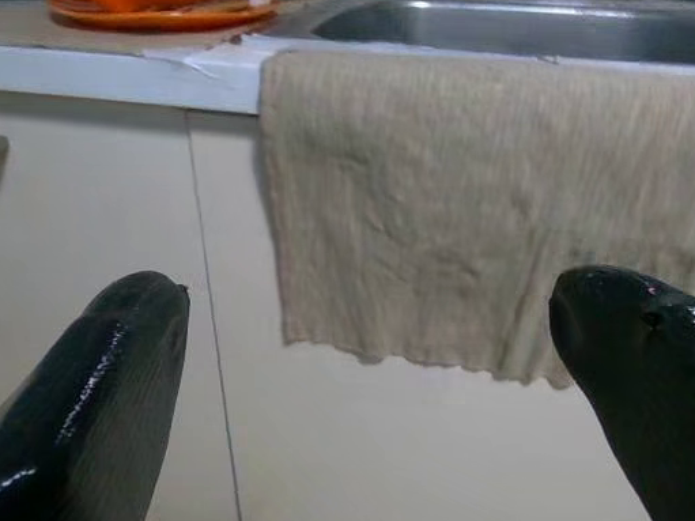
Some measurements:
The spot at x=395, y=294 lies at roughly 44 cm from the camera.
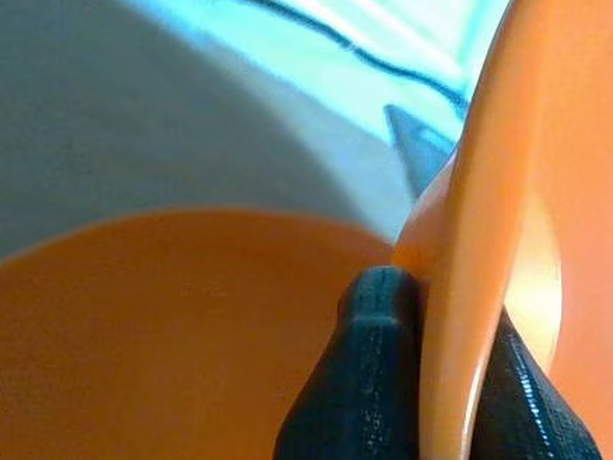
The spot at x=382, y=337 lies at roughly 7 cm from the camera.
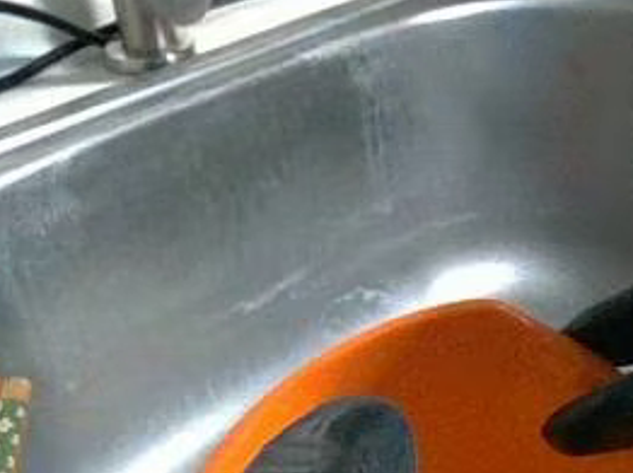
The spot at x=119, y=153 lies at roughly 45 cm from the camera.
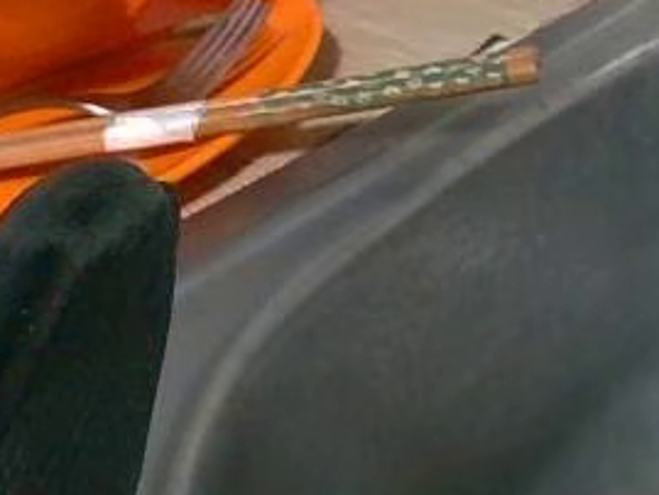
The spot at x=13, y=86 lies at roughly 29 cm from the camera.
